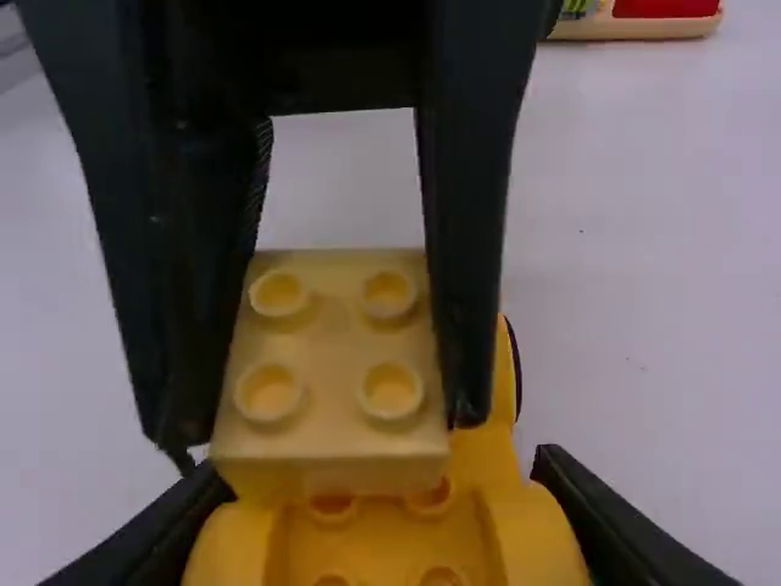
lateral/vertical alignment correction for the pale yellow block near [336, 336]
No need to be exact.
1 centimeter left / 4 centimeters up
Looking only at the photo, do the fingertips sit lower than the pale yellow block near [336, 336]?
Yes
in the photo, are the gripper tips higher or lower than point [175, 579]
Higher
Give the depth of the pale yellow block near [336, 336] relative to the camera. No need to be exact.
Roughly 7 centimeters
